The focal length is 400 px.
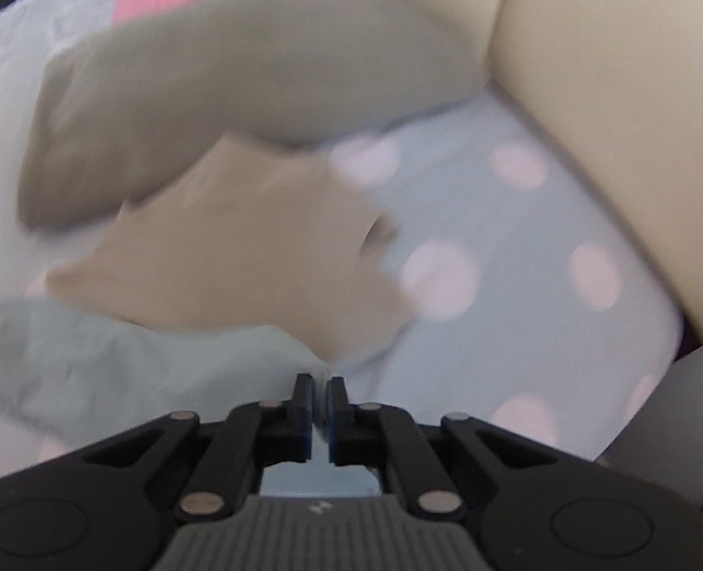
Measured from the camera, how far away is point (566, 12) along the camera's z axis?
32.0 centimetres

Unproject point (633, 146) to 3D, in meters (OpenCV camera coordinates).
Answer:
(0.296, -0.147, 0.328)

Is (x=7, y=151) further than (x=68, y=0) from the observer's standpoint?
No

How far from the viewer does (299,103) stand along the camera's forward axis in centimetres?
35.7

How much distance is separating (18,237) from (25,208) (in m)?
0.03

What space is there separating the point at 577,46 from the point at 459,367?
367mm

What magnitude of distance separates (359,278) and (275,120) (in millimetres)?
181

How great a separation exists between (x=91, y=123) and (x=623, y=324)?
55.6 centimetres

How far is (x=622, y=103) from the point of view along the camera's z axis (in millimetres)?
318

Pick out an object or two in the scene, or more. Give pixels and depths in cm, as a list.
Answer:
- cream headboard [625, 88]: 30.6 cm

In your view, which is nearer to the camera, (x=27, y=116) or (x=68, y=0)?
(x=27, y=116)

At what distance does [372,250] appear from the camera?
31.6cm

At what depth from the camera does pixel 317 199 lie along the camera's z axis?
297mm

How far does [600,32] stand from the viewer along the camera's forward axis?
11.74 inches

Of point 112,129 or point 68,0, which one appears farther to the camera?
point 68,0

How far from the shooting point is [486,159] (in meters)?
0.39

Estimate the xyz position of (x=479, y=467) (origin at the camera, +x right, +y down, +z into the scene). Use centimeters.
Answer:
(2.4, 3.3, 6.6)

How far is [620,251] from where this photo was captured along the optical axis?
346 millimetres
